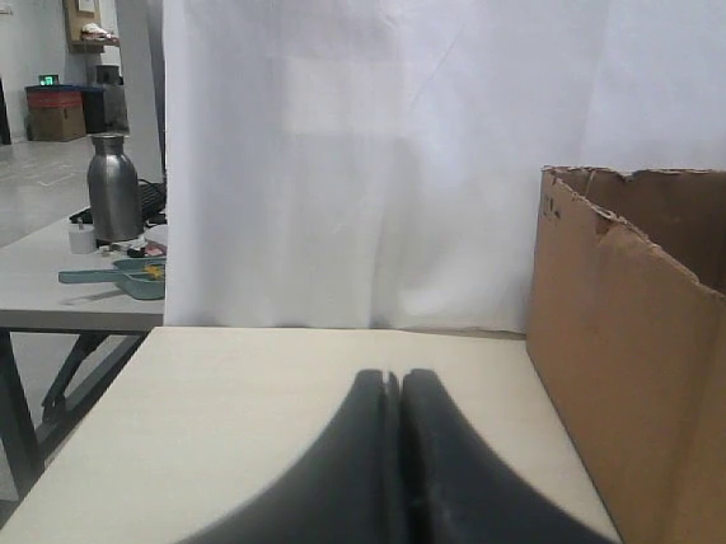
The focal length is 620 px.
Q1. How long do you think the metal bottle at (111, 172) is?
a: 0.086 m b: 0.173 m
A1. b

Q2. Camera-wise, the metal bottle at (111, 172) or the cardboard box at (670, 312), which is closer?
a: the metal bottle b: the cardboard box
A2. b

Q3. The metal bottle at (111, 172) to the cardboard box at (670, 312), how far?
a: 1.996 m b: 0.929 m
A3. b

